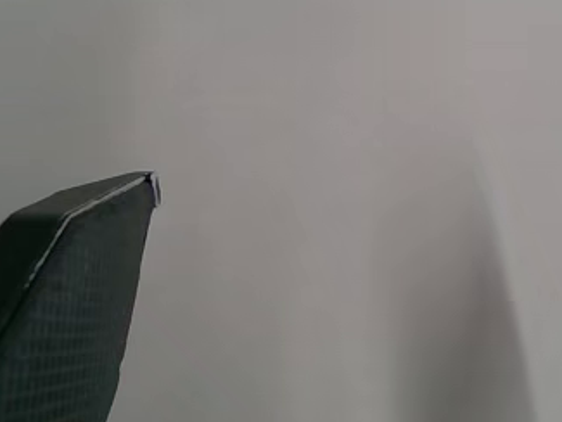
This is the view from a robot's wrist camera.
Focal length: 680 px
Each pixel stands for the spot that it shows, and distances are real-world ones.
Please determine how far apart point <393, 319> and point <466, 282> are. -> 15 mm
Depth to point <466, 282>, please. -> 118 mm
Compare the depth of point <47, 201> and point <339, 172>. Which is farther? -> point <339, 172>
